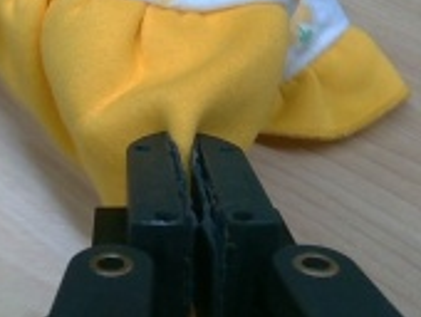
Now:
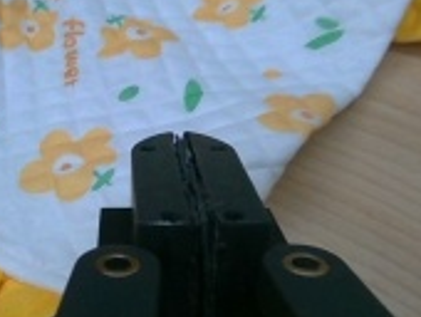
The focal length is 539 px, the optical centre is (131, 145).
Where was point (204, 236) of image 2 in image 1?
on the gripper
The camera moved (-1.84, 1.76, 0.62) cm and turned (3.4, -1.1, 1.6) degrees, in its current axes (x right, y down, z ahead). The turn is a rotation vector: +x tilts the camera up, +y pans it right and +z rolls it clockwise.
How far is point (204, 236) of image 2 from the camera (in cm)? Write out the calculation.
Same point in image 1: it moves with the camera, so can't triangulate
Estimated depth ≈ 8.1 cm
